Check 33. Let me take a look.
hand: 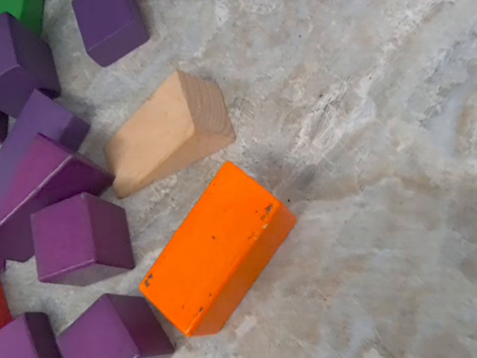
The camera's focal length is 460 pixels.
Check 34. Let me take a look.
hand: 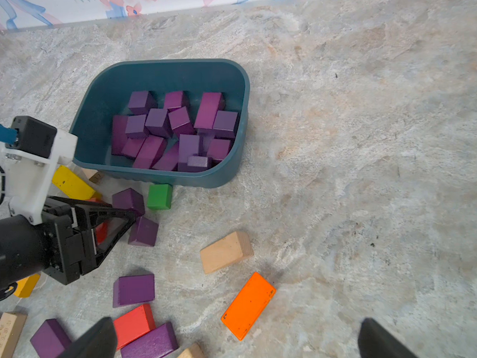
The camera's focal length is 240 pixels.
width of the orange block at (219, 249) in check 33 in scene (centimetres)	4.0
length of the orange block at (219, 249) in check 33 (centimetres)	6.7
